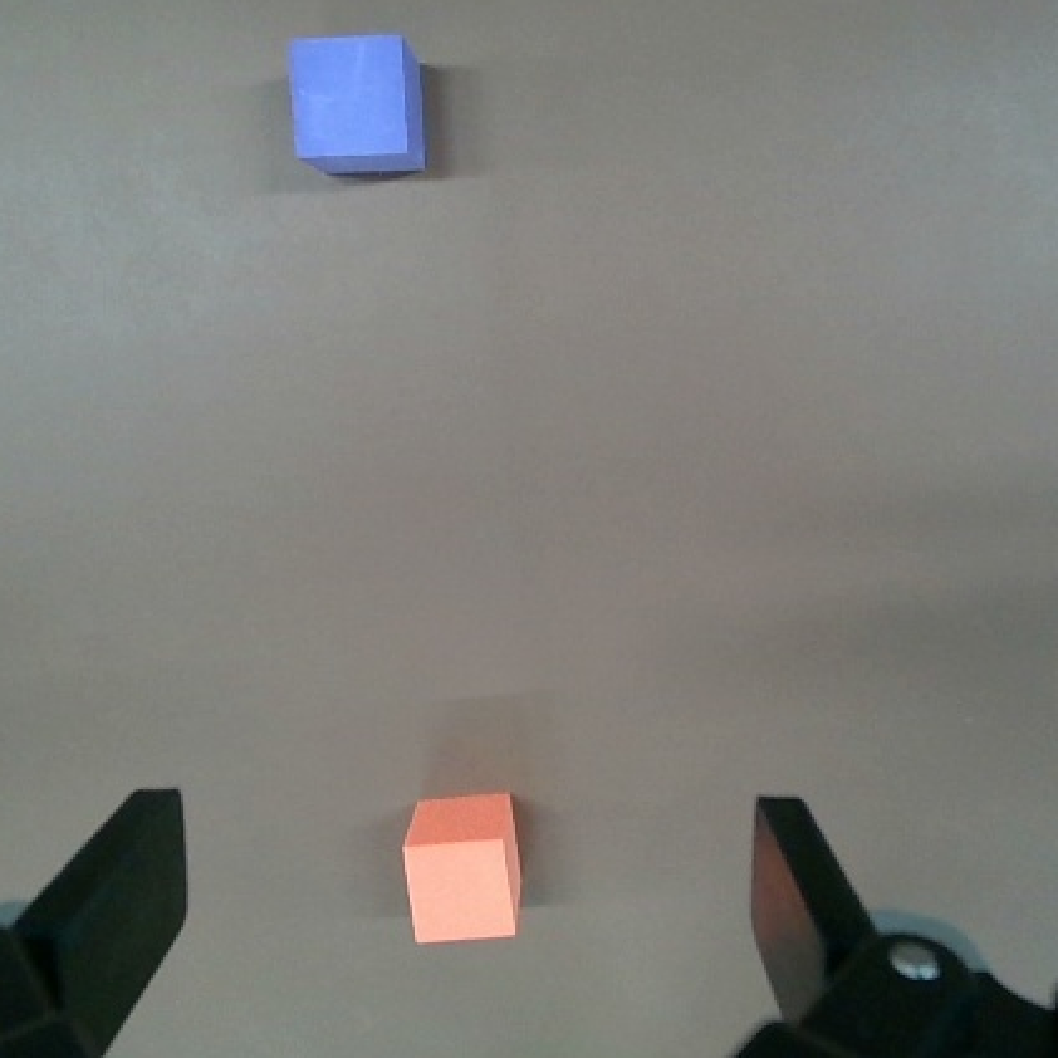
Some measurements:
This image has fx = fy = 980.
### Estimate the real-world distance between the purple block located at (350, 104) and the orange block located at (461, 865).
About 43.4 cm.

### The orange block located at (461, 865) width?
About 7.0 cm.

